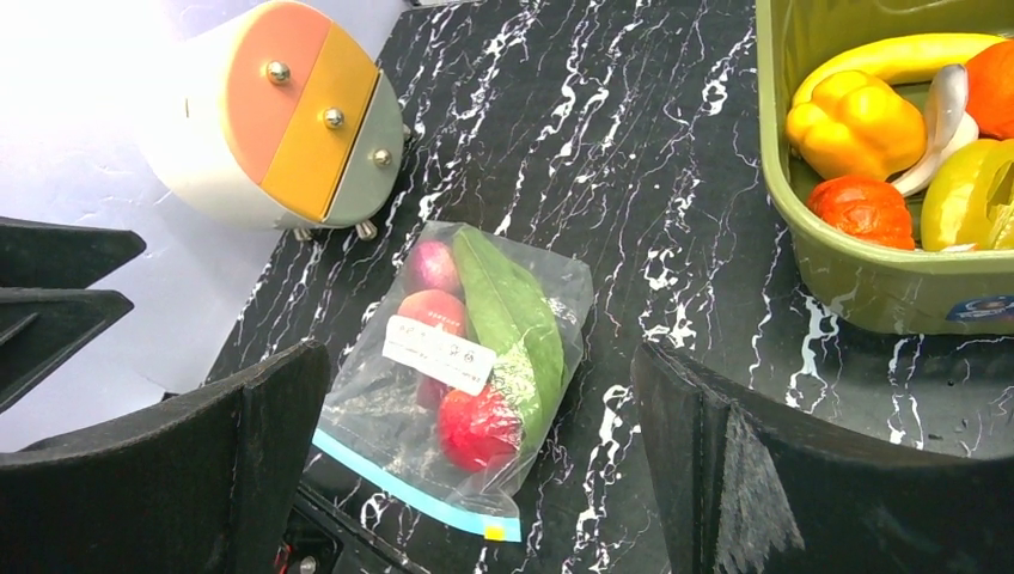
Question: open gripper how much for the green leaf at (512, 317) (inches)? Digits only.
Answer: 2.5

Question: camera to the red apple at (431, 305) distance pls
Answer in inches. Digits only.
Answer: 18.3

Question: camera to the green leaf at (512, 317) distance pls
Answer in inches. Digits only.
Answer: 17.1

